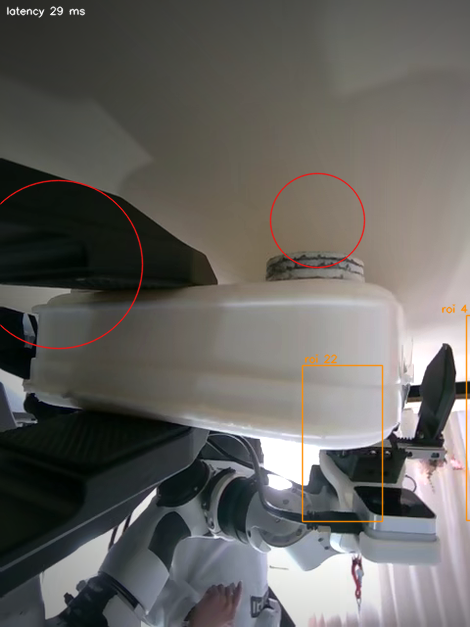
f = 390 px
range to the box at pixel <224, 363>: 6 cm
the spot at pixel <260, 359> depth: 6 cm
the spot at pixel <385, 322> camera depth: 6 cm
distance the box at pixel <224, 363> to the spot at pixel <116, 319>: 2 cm
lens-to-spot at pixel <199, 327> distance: 6 cm
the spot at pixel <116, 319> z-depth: 7 cm
